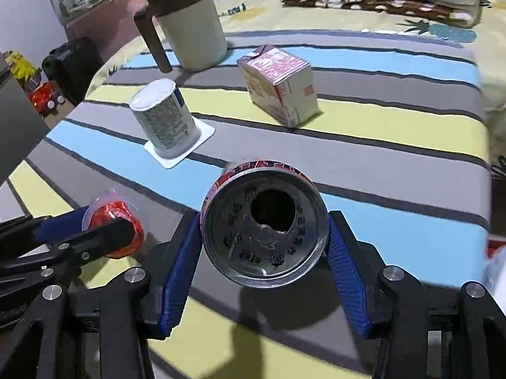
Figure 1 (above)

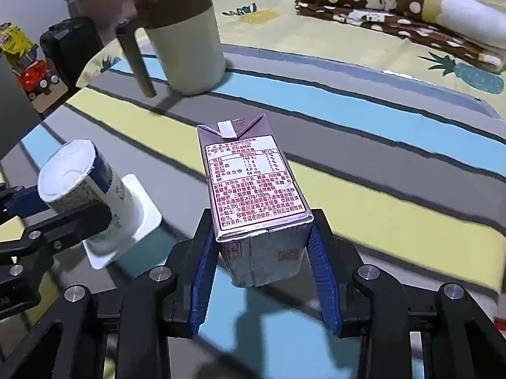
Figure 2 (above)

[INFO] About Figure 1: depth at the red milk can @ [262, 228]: 12.1 centimeters
